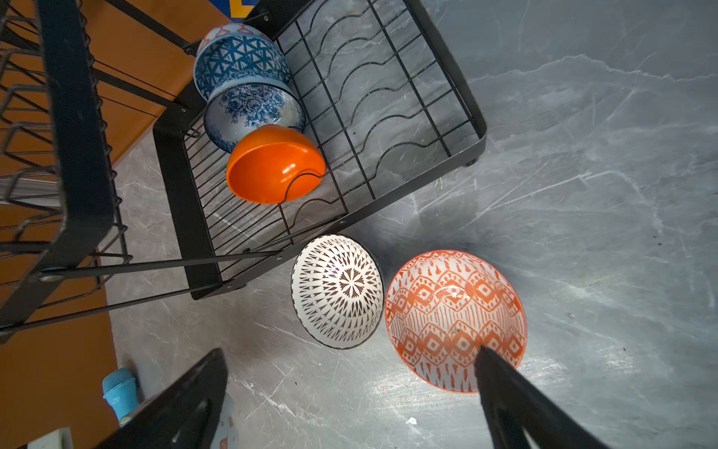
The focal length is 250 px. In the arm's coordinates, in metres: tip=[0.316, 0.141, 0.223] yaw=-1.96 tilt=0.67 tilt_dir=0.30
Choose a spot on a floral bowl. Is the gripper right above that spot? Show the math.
Floral bowl: at (248, 106)
Spot straight below the gripper: (429, 274)
Error right in the picture: about -0.226 m
Error up in the picture: about 0.197 m
Picture right, in the arm's axes = (cos(yaw), sin(yaw)) = (cos(-1.96), sin(-1.96)) = (-0.379, -0.925)
Picture up, in the arm's axes = (-sin(yaw), cos(yaw)) = (0.925, -0.379)
Move = error right * picture right + error up * picture up = -0.226 * (-0.379, -0.925) + 0.197 * (0.925, -0.379) = (0.268, 0.134) m
Goal = tip + move = (0.316, 0.141) + (0.268, 0.134) = (0.584, 0.275) m
Length of the move = sqrt(0.268^2 + 0.134^2) = 0.300 m
Lined up (within 0.02 m)? 0.300 >= 0.02, so no
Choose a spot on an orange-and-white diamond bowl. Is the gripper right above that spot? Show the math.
Orange-and-white diamond bowl: at (454, 309)
Spot straight below the gripper: (429, 274)
Error right in the picture: about 0.024 m
Error up in the picture: about -0.035 m
Picture right, in the arm's axes = (cos(yaw), sin(yaw)) = (cos(-1.96), sin(-1.96)) = (-0.379, -0.925)
Picture up, in the arm's axes = (-sin(yaw), cos(yaw)) = (0.925, -0.379)
Move = error right * picture right + error up * picture up = 0.024 * (-0.379, -0.925) + (-0.035) * (0.925, -0.379) = (-0.041, -0.009) m
Goal = tip + move = (0.316, 0.141) + (-0.041, -0.009) = (0.275, 0.132) m
Length of the move = sqrt((-0.041)^2 + (-0.009)^2) = 0.042 m
Lined up (within 0.02 m)? 0.042 >= 0.02, so no
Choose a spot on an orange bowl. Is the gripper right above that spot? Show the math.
Orange bowl: at (275, 155)
Spot straight below the gripper: (429, 274)
Error right in the picture: about -0.170 m
Error up in the picture: about 0.128 m
Picture right, in the arm's axes = (cos(yaw), sin(yaw)) = (cos(-1.96), sin(-1.96)) = (-0.379, -0.925)
Picture up, in the arm's axes = (-sin(yaw), cos(yaw)) = (0.925, -0.379)
Move = error right * picture right + error up * picture up = -0.170 * (-0.379, -0.925) + 0.128 * (0.925, -0.379) = (0.183, 0.109) m
Goal = tip + move = (0.316, 0.141) + (0.183, 0.109) = (0.499, 0.250) m
Length of the move = sqrt(0.183^2 + 0.109^2) = 0.213 m
Lined up (within 0.02 m)? 0.213 >= 0.02, so no
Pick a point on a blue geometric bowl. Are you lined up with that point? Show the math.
Blue geometric bowl: at (245, 55)
Spot straight below the gripper: (429, 274)
Error right in the picture: about -0.185 m
Error up in the picture: about 0.228 m
Picture right, in the arm's axes = (cos(yaw), sin(yaw)) = (cos(-1.96), sin(-1.96)) = (-0.379, -0.925)
Picture up, in the arm's axes = (-sin(yaw), cos(yaw)) = (0.925, -0.379)
Move = error right * picture right + error up * picture up = -0.185 * (-0.379, -0.925) + 0.228 * (0.925, -0.379) = (0.281, 0.085) m
Goal = tip + move = (0.316, 0.141) + (0.281, 0.085) = (0.597, 0.226) m
Length of the move = sqrt(0.281^2 + 0.085^2) = 0.294 m
Lined up (within 0.02 m)? 0.294 >= 0.02, so no
